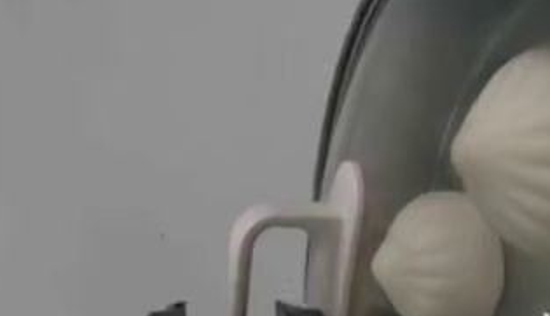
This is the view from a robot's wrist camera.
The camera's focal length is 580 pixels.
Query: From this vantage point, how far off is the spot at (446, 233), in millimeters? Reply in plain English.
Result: From the viewpoint of this photo, the spot at (446, 233) is 288 millimeters away.
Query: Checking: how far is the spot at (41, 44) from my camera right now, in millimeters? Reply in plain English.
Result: The spot at (41, 44) appears at a camera distance of 503 millimeters.
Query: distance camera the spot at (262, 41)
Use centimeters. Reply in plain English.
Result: The distance between the lens and the spot at (262, 41) is 53 centimeters.
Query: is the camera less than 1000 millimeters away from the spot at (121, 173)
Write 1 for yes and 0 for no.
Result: 1
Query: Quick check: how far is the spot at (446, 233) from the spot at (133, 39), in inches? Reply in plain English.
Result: The actual distance between the spot at (446, 233) and the spot at (133, 39) is close to 13 inches.
